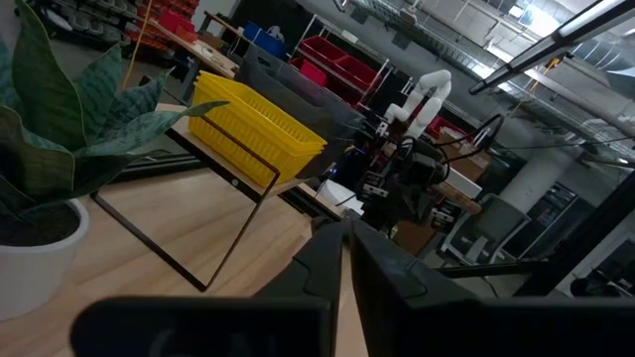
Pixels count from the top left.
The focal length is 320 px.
(1) Looking at the image, how far left or right of the fingertips is the yellow basket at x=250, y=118? A rough figure will do.
Solution: left by 0.09 m
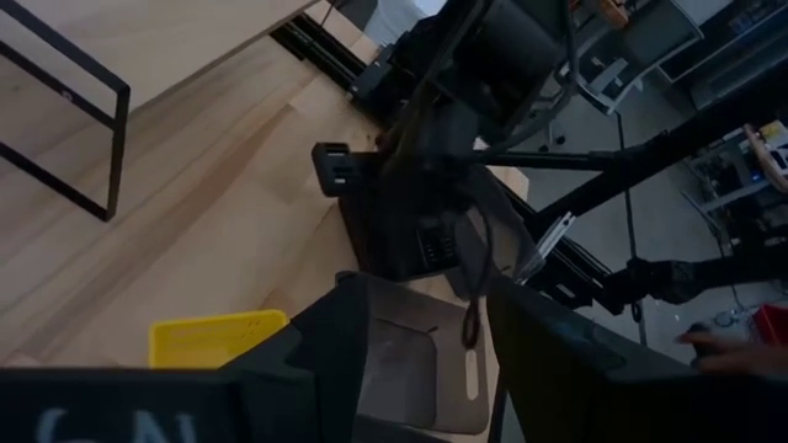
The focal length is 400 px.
(2) Looking at the image, how far left or right of the fingertips is the yellow basket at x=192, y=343? A rough figure will do.
Solution: left by 0.20 m
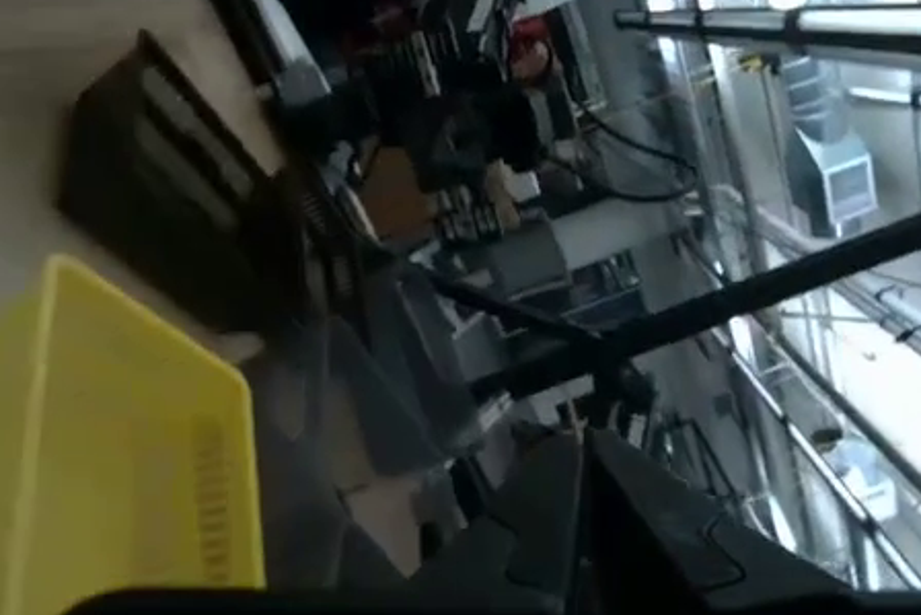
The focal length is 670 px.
(3) Looking at the image, how far left or right of the fingertips is the yellow basket at x=81, y=494? A rough figure will do.
Solution: left by 0.19 m
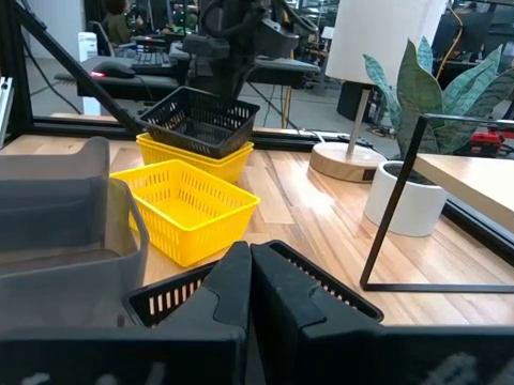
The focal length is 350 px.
(4) Looking at the image, how far left or right of the fingertips is the yellow basket at x=196, y=209? A rough figure will do.
Solution: left by 0.04 m
